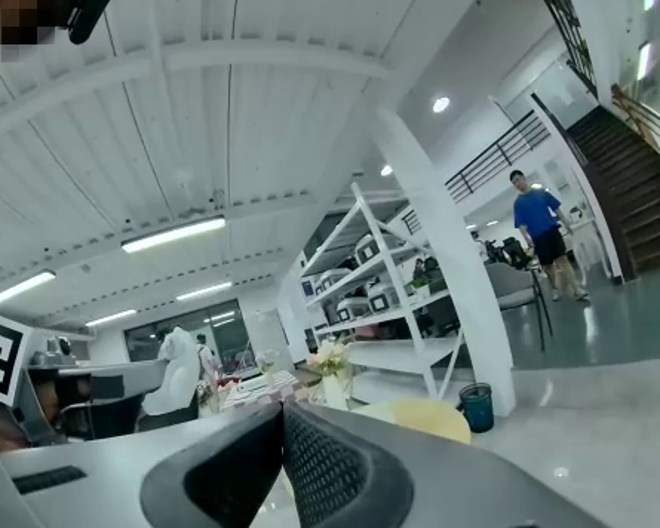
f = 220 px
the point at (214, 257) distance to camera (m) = 3.83
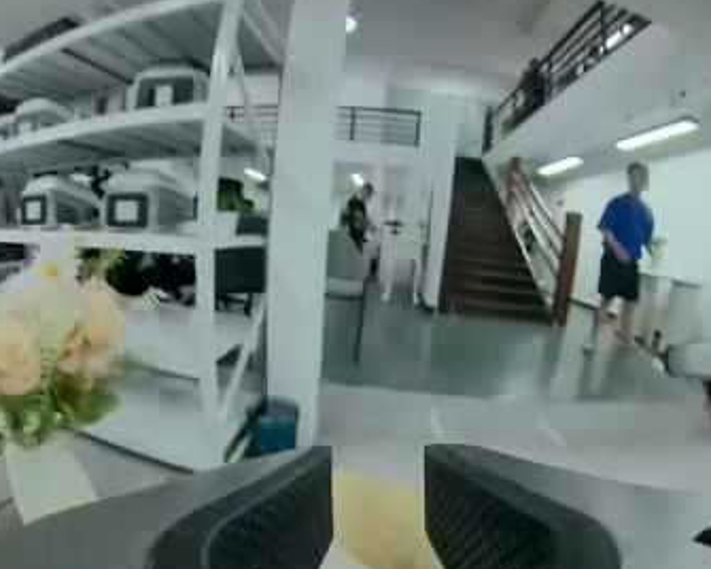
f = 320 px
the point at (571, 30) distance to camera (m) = 2.95
